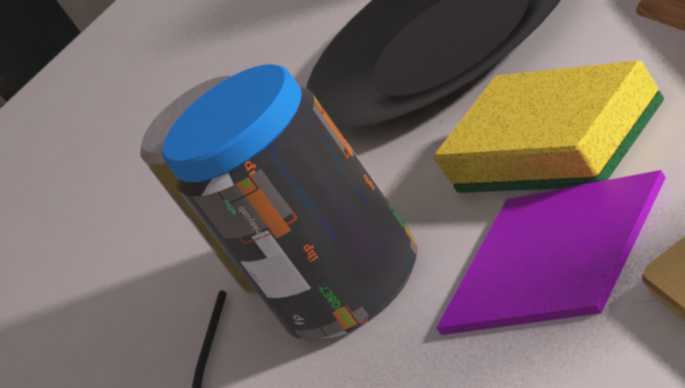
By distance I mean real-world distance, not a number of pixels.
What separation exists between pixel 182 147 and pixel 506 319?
0.632ft

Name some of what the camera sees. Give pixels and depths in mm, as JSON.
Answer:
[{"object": "tile", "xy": [552, 255], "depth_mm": 998}]

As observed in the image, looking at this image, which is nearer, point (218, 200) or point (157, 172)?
point (218, 200)

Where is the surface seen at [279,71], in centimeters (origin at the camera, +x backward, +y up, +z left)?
(-103.7, 6.4, 3.3)

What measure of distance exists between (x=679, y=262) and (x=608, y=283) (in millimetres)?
46

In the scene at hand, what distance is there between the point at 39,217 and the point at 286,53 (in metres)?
0.214

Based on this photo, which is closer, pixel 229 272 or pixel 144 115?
pixel 229 272

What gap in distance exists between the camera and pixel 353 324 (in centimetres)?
105.2

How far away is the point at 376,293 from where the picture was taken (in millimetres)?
1049

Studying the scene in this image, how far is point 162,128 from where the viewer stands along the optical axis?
1.125m

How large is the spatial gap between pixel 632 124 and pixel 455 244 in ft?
0.377

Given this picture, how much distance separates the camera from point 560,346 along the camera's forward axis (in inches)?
37.09

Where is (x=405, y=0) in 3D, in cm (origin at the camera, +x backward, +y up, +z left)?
(-134.0, 13.1, -4.3)

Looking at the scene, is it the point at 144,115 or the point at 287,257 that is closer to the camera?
the point at 287,257

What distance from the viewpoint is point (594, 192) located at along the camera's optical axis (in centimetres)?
102.2

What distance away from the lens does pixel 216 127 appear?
102.6 cm

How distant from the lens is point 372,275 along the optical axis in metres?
1.046

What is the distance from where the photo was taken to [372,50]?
4.319 ft
